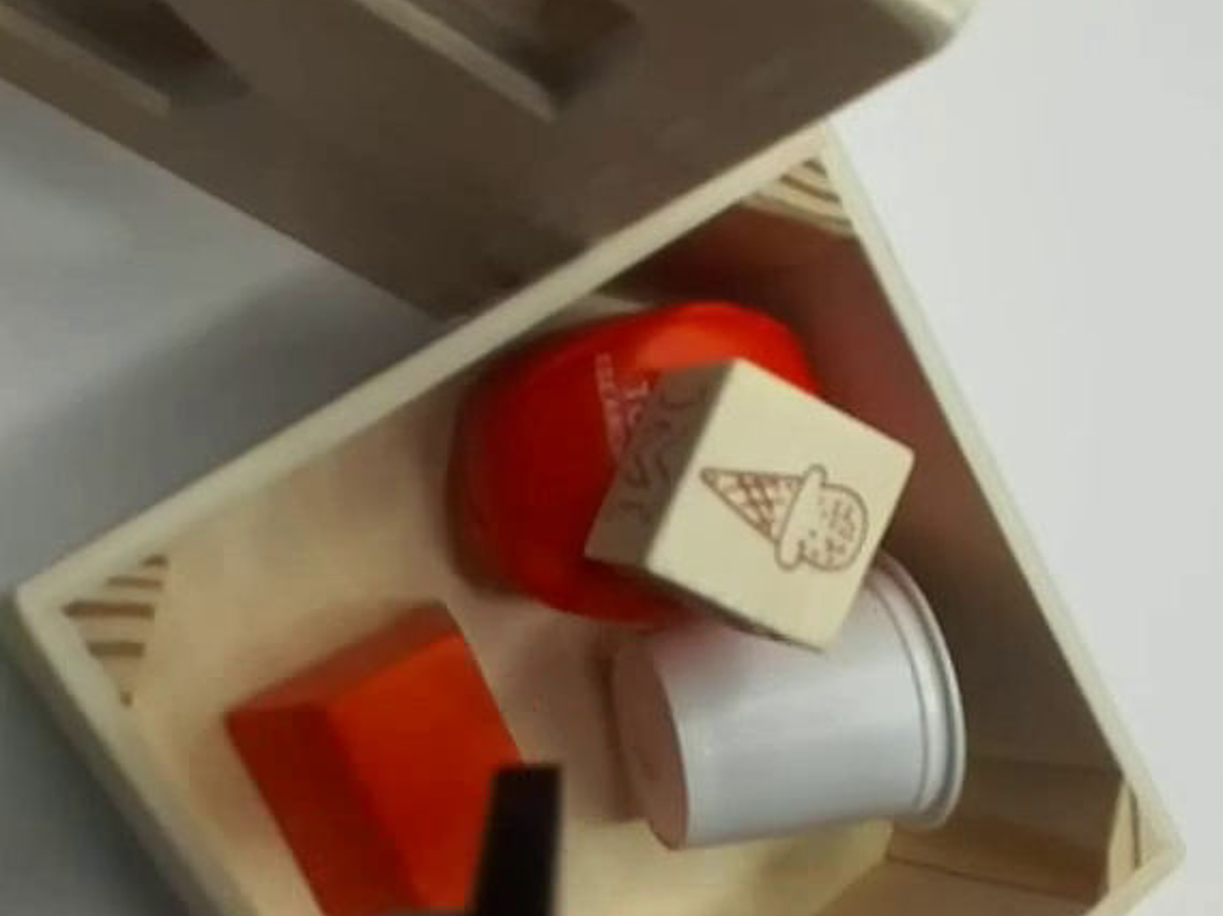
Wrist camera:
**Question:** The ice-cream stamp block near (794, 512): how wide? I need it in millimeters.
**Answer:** roughly 40 mm

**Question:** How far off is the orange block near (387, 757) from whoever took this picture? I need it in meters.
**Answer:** roughly 0.230 m

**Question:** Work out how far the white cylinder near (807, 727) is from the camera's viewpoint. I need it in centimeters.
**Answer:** roughly 25.0 cm

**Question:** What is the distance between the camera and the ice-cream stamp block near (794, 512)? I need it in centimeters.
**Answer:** roughly 22.6 cm

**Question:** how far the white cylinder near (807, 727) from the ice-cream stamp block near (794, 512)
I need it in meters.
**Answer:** roughly 0.040 m

